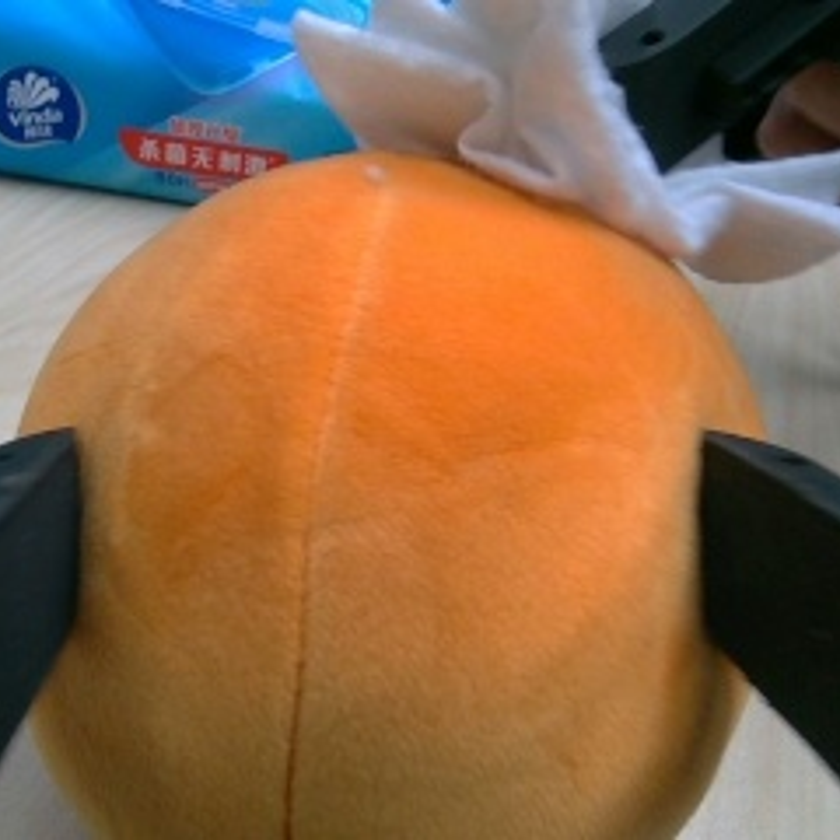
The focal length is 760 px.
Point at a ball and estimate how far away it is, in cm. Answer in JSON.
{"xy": [379, 509], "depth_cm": 7.4}
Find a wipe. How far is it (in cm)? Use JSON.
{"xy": [554, 120], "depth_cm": 9.6}
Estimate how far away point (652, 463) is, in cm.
8.1
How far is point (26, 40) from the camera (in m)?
0.26
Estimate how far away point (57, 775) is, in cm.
8.7
